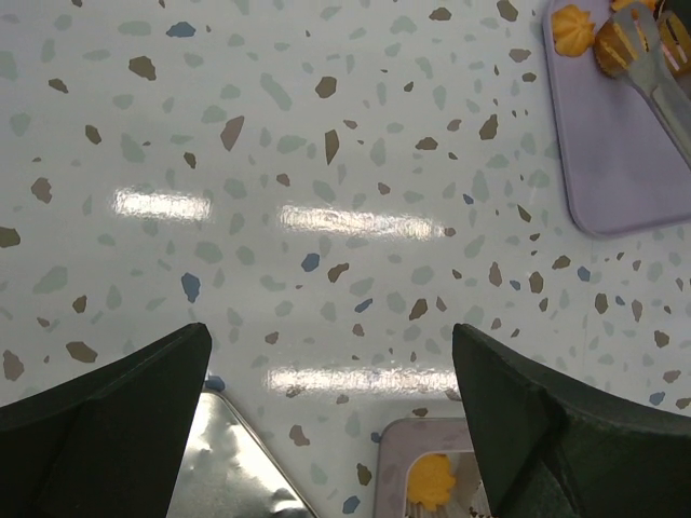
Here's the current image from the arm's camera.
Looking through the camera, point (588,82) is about 0.369 m away.
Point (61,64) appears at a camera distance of 0.282 m.
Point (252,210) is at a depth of 0.312 m.
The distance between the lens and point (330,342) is 0.327 m.
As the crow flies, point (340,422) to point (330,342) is 0.064 m.
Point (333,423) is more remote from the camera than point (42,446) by 0.262 m.
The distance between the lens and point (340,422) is 0.329 m.
